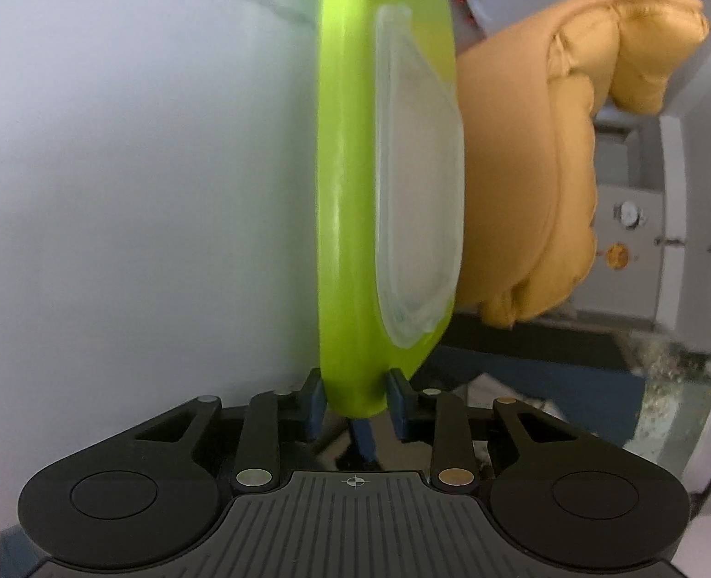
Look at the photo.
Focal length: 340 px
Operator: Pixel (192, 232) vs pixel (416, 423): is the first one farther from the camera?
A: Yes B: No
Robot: A
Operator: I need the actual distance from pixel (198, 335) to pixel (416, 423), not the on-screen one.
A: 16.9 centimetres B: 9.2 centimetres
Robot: B
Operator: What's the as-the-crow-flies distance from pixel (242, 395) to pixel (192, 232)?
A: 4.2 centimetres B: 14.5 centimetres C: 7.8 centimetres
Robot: C
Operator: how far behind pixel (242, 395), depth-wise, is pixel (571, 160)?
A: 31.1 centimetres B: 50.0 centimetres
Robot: A
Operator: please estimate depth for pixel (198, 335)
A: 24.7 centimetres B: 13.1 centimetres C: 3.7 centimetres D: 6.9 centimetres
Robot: B
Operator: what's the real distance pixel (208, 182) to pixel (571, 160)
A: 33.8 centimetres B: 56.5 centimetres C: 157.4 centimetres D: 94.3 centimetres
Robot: B
